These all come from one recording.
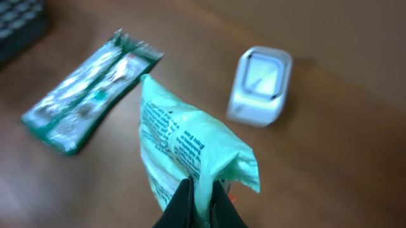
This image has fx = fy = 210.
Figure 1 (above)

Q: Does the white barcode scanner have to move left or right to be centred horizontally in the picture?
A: left
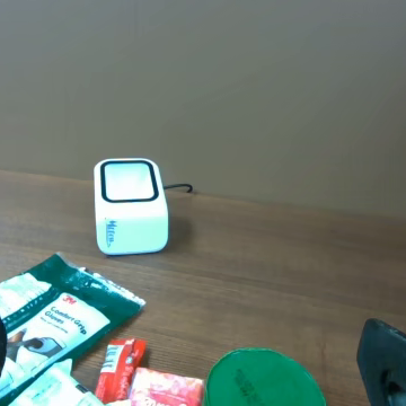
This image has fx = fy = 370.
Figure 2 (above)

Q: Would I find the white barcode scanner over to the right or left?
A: left
